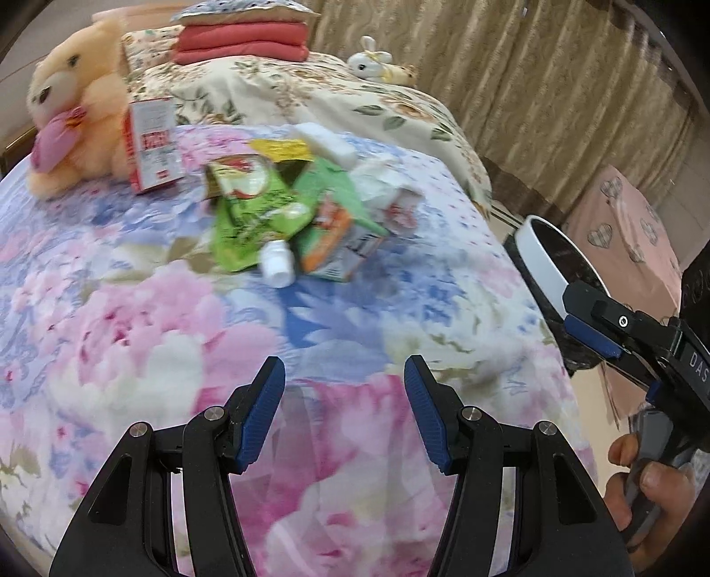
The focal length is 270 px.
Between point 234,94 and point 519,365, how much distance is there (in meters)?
0.919

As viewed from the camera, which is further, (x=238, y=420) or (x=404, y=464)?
(x=404, y=464)

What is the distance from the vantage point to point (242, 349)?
13.8cm

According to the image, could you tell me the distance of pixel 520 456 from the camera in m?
0.058

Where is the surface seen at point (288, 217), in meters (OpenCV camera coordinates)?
(-0.034, -0.048, 0.169)

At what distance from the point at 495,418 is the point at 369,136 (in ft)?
2.279

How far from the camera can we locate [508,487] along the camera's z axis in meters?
0.113

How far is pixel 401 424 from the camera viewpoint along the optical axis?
127mm

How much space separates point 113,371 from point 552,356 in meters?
0.323

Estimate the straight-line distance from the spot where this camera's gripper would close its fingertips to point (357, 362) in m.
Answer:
0.021

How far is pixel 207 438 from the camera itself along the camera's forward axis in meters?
0.062

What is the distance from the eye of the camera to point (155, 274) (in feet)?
0.491

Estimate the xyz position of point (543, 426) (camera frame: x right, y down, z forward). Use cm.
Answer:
(6.3, 4.2, 6.1)

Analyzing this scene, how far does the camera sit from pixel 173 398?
11.0cm

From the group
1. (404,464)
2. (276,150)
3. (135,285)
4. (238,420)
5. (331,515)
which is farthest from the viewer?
(276,150)

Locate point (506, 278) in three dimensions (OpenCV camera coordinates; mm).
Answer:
(164, -13, 239)

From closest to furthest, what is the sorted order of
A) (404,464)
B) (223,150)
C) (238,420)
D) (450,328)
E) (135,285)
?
(238,420) → (404,464) → (135,285) → (450,328) → (223,150)

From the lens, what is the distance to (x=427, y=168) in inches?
14.43

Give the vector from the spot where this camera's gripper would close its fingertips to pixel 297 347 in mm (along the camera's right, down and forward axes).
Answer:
(-24, -4, 16)

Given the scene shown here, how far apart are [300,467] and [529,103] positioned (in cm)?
202.6

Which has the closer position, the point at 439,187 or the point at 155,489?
the point at 155,489

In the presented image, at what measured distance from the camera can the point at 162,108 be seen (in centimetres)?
16.1

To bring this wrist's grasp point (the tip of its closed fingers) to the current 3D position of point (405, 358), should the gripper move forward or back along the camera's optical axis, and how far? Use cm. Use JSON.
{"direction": "forward", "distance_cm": 2.9}

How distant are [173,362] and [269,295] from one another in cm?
7.1

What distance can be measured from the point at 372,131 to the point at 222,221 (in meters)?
0.606

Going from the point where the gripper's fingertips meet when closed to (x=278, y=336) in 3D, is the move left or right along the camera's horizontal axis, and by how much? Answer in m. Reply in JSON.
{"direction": "left", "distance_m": 0.035}

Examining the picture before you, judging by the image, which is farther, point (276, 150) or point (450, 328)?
point (276, 150)
